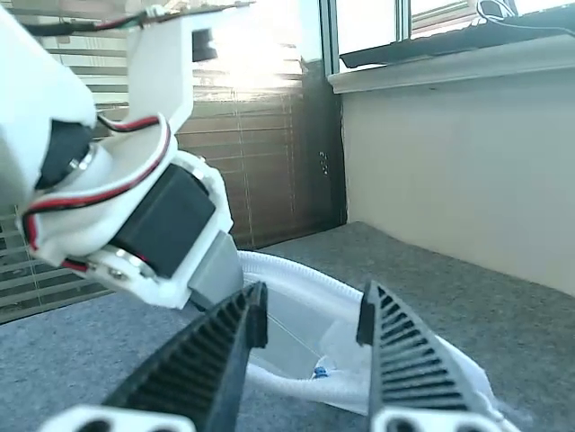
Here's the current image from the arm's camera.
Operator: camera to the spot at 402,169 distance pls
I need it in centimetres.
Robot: 64.9 centimetres.
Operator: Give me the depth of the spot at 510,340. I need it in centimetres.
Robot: 38.5 centimetres.
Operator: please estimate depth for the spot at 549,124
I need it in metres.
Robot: 0.443 metres.
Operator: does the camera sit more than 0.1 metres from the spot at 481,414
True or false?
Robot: False.
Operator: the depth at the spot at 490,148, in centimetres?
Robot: 51.1 centimetres.
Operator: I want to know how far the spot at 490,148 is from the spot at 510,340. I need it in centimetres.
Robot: 24.2 centimetres.
